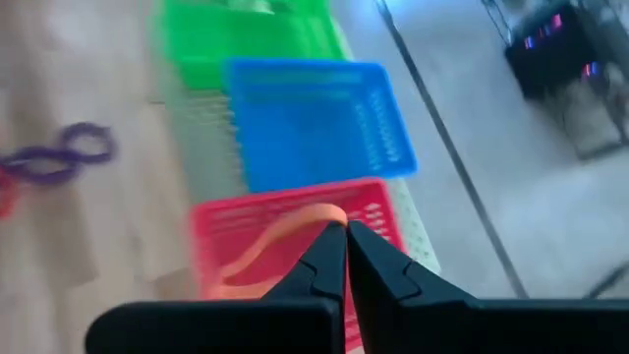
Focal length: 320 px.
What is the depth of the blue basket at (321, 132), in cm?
28.6
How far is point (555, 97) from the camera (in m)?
2.33
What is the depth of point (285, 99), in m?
0.29
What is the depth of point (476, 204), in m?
1.80
